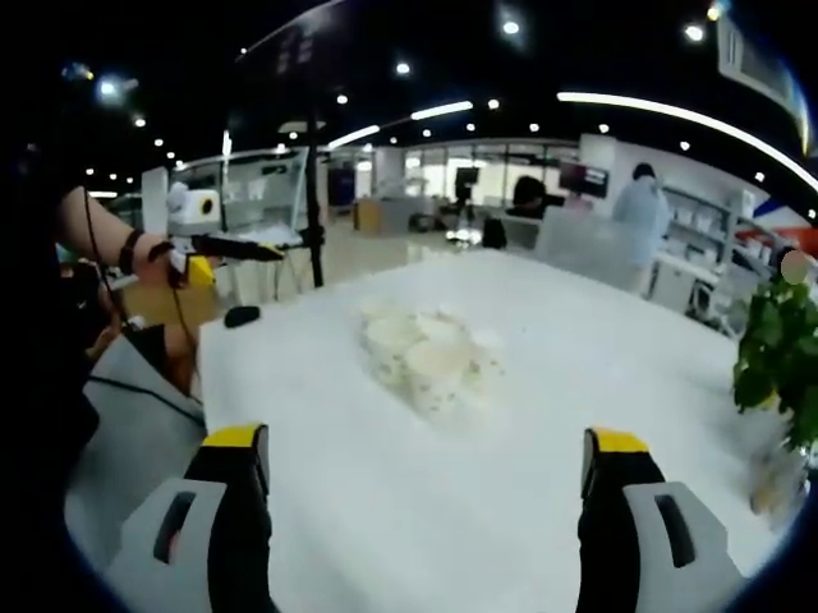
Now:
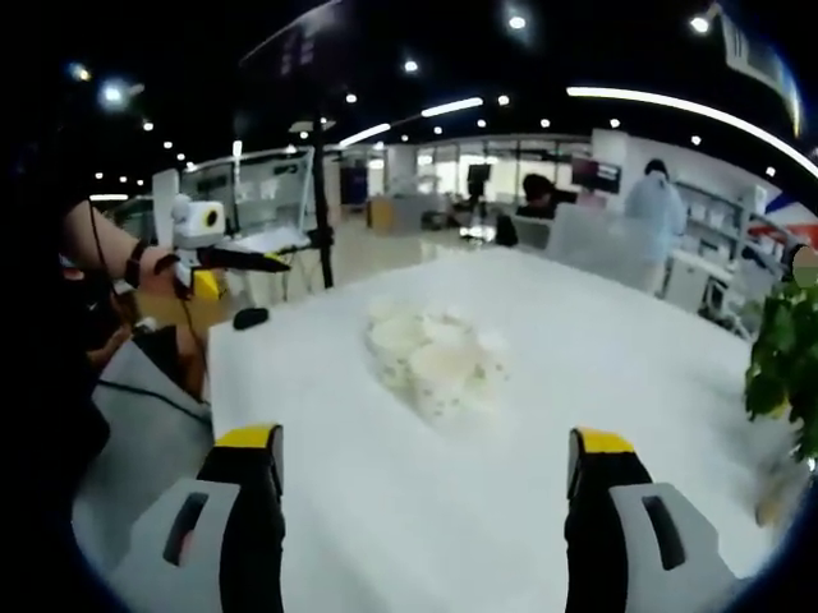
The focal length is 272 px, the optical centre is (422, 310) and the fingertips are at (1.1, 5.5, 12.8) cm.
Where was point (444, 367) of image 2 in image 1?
[440, 363]
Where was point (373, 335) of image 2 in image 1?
[369, 332]
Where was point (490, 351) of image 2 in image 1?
[484, 348]
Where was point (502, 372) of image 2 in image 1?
[498, 367]
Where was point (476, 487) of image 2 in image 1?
[475, 481]
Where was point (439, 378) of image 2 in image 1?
[435, 374]
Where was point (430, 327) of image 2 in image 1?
[424, 324]
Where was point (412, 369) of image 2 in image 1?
[408, 365]
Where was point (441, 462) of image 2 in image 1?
[439, 457]
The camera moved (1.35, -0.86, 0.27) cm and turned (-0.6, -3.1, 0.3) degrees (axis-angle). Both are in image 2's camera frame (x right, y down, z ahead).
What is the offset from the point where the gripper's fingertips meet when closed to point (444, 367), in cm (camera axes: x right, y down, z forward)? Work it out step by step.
Same point in image 1: (440, 363)
Lens distortion: small
With the camera's turn undone = (440, 363) rotated by (0.6, 3.1, -0.3) degrees = (455, 360)
Shift in x = 455 - 444 = 11 px
Pixels from centre = 455 - 422 = 33 px
Depth = (focal length * move right - pixels from centre * move ahead) / shift = (272 * 1.35 - 33 * 0.27) / 11 = (367.2 - 8.91) / 11 = 358.29 / 11 = 32.6 cm
Right of the camera = (x - centre x) * depth / focal length = (444 - 422) * 32.6 / 272 = 2.6 cm
Down from the camera = (y - centre y) * depth / focal length = (367 - 310) * 32.6 / 272 = 6.8 cm
From the fingertips = (right, down, depth) - fingertips = (2.6, 6.8, 32.6) - (1.1, 5.5, 12.8) = (1.5, 1.3, 19.8) cm
Between the fingers? no
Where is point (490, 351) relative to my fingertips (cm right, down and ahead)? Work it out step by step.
Same point in image 1: (484, 348)
Lens distortion: small
With the camera's turn undone = (484, 348) rotated by (0.6, 3.1, -0.3) degrees = (500, 345)
Shift in x = 500 - 490 = 10 px
Pixels from centre = 500 - 422 = 78 px
Depth = (focal length * move right - pixels from centre * move ahead) / shift = (272 * 1.35 - 78 * 0.27) / 10 = (367.2 - 21.06) / 10 = 346.14 / 10 = 34.6 cm
Right of the camera ~ 8.8 cm
Down from the camera ~ 5.4 cm
From the fingertips = (right, down, depth) - fingertips = (8.8, 5.4, 34.6) - (1.1, 5.5, 12.8) = (7.7, -0.1, 21.8) cm
Between the fingers? no
